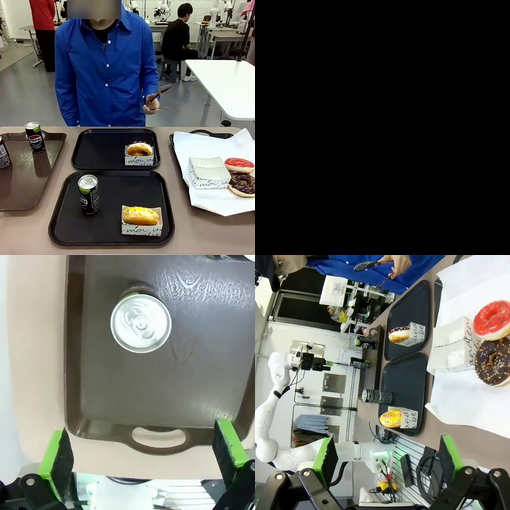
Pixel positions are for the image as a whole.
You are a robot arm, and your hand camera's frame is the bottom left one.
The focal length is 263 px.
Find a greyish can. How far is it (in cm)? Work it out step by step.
Position in the image: (140, 322)
Opposite edges: (110, 322), (171, 322)
Size in pixels = 171 - 110 = 61 px
Actual size ≈ 5.3 cm
Depth = focal length * actual size / size in pixels = 263 * 5.3 / 61 = 22.9 cm
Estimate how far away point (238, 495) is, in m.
0.078
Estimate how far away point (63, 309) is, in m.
0.342
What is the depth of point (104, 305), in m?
0.339
